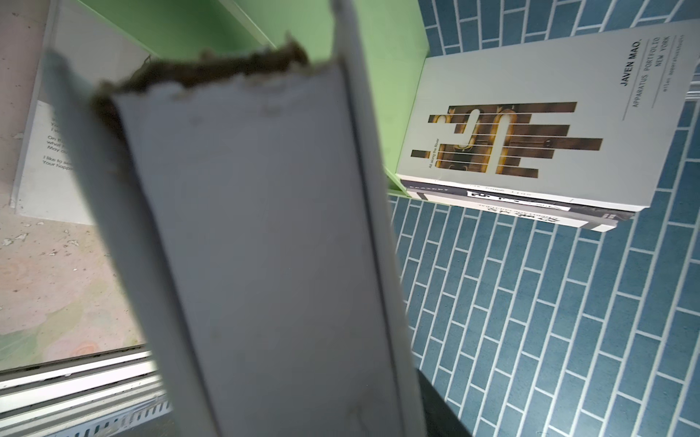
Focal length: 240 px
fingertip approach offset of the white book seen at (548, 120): 10 inches.
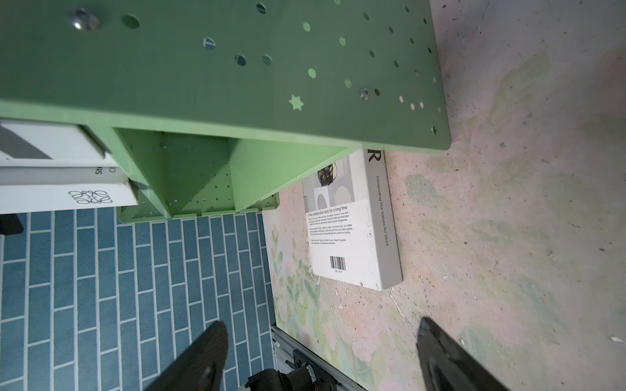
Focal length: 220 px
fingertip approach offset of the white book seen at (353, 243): 8 inches.
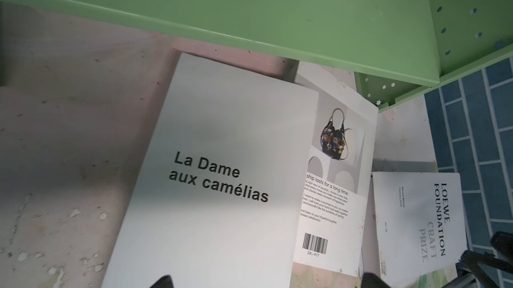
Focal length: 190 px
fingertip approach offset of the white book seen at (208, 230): 3 inches.
